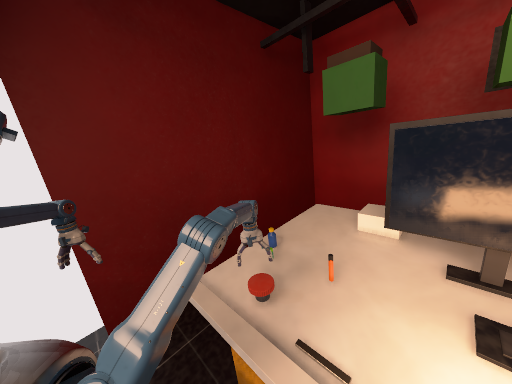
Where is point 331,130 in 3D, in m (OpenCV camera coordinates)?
(1.405, -1.144, 3.599)

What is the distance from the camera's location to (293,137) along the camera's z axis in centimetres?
345.3

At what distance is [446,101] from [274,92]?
88.58 inches

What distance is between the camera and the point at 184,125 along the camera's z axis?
206.5 cm

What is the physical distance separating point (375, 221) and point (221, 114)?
1.993m

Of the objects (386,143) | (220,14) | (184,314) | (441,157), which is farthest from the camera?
(386,143)

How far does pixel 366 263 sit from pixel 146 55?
2.380 meters

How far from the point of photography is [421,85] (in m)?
2.605

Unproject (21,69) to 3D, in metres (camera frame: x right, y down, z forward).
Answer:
(-1.544, -0.807, 1.274)

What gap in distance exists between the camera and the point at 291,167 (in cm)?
350.4

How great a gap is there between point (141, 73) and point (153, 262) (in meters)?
1.809

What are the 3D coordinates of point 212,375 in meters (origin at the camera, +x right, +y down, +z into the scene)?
(-0.336, 1.417, 1.494)

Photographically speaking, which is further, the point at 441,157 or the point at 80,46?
the point at 80,46

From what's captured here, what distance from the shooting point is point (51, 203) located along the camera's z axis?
68.6cm

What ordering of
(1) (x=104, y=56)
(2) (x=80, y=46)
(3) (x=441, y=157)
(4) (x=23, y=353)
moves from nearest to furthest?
(4) (x=23, y=353) → (3) (x=441, y=157) → (2) (x=80, y=46) → (1) (x=104, y=56)

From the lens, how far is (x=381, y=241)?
3.960ft

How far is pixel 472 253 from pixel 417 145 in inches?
27.98

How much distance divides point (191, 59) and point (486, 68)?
330.6cm

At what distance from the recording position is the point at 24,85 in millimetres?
1289

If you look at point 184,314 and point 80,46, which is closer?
point 80,46

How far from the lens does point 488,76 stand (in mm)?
2204

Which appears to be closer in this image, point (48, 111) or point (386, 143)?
point (48, 111)

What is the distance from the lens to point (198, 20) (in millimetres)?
2055
